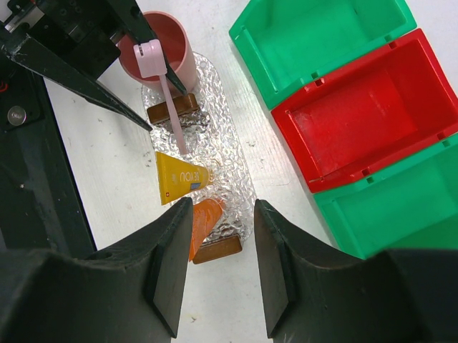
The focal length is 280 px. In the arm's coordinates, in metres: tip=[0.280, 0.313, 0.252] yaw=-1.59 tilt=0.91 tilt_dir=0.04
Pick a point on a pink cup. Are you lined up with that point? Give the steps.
Pink cup: at (169, 30)
Where the gripper would land, going straight down: (238, 190)
Gap right in the image ≈ -0.078 m
Gap up in the image ≈ 0.188 m
Image right, in the arm's axes = (cos(yaw), sin(yaw)) = (cos(-1.59), sin(-1.59)) = (-0.019, -1.000)
Image up, in the arm's axes = (-sin(yaw), cos(yaw)) = (1.000, -0.019)
Move = gap right × image right + gap up × image up = -0.078 × (-0.019, -1.000) + 0.188 × (1.000, -0.019) = (0.189, 0.074) m
Target = tip + move = (0.280, 0.313) + (0.189, 0.074) = (0.469, 0.387) m
Length of the move = √(0.189² + 0.074²) = 0.203 m
Lined up (within 0.02 m)? 0.203 ≥ 0.02, so no
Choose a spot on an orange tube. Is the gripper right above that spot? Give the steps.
Orange tube: at (209, 210)
Where the gripper would land, going straight down: (238, 190)
Gap right in the image ≈ -0.027 m
Gap up in the image ≈ -0.018 m
Image right, in the arm's axes = (cos(yaw), sin(yaw)) = (cos(-1.59), sin(-1.59)) = (-0.019, -1.000)
Image up, in the arm's axes = (-sin(yaw), cos(yaw)) = (1.000, -0.019)
Move = gap right × image right + gap up × image up = -0.027 × (-0.019, -1.000) + (-0.018) × (1.000, -0.019) = (-0.017, 0.027) m
Target = tip + move = (0.280, 0.313) + (-0.017, 0.027) = (0.263, 0.340) m
Length of the move = √((-0.017)² + 0.027²) = 0.032 m
Lined up (within 0.02 m)? 0.032 ≥ 0.02, so no
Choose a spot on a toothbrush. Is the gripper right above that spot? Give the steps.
Toothbrush: at (148, 53)
Where the gripper would land, going straight down: (238, 190)
Gap right in the image ≈ -0.069 m
Gap up in the image ≈ 0.120 m
Image right, in the arm's axes = (cos(yaw), sin(yaw)) = (cos(-1.59), sin(-1.59)) = (-0.019, -1.000)
Image up, in the arm's axes = (-sin(yaw), cos(yaw)) = (1.000, -0.019)
Move = gap right × image right + gap up × image up = -0.069 × (-0.019, -1.000) + 0.120 × (1.000, -0.019) = (0.121, 0.067) m
Target = tip + move = (0.280, 0.313) + (0.121, 0.067) = (0.401, 0.380) m
Length of the move = √(0.121² + 0.067²) = 0.138 m
Lined up (within 0.02 m)? 0.138 ≥ 0.02, so no
